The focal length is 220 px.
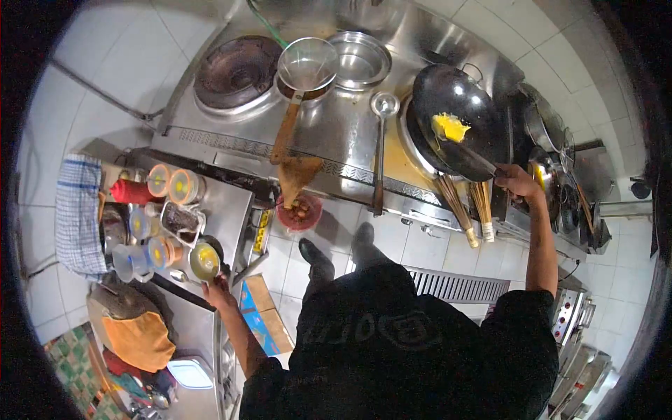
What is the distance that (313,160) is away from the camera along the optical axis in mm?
675

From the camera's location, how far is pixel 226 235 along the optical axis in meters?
0.581

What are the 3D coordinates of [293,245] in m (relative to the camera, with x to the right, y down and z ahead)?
(-0.336, 0.227, 1.383)

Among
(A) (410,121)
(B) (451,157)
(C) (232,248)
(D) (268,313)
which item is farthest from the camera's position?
(D) (268,313)

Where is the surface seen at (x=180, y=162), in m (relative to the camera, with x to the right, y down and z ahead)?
(-0.672, -0.202, 0.682)

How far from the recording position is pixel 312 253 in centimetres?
134.9

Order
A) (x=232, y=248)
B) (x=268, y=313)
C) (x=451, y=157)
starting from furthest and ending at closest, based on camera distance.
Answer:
(x=268, y=313) → (x=451, y=157) → (x=232, y=248)

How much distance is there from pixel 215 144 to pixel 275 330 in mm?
1228

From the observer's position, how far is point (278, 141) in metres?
0.564

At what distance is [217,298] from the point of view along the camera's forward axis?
47.4 cm

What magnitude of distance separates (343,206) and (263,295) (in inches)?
33.04

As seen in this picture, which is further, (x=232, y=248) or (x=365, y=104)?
(x=365, y=104)

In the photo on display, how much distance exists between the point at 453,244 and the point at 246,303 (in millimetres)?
1594

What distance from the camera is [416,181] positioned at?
0.783 metres

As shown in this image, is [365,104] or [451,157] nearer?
[451,157]

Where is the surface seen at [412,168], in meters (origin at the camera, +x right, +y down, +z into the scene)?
(0.258, -0.162, 0.780)

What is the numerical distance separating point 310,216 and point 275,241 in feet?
1.118

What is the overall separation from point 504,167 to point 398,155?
1.375 ft

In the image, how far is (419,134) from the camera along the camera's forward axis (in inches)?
29.50

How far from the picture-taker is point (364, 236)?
4.370 ft

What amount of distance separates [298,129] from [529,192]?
78.7 cm

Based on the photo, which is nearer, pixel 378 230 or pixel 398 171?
pixel 398 171

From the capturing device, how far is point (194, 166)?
69.0cm
